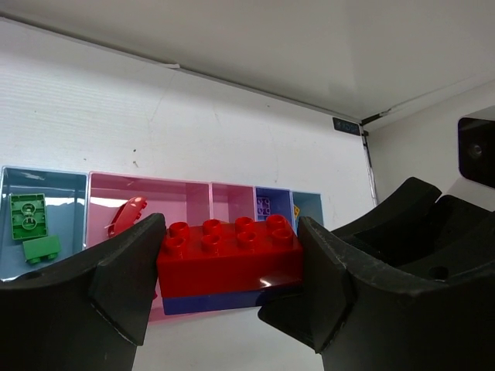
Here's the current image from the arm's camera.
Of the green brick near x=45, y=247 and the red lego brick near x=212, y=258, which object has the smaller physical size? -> green brick
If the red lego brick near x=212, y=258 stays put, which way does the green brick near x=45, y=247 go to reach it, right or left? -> right
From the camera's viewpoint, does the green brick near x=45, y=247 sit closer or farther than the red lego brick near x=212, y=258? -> farther
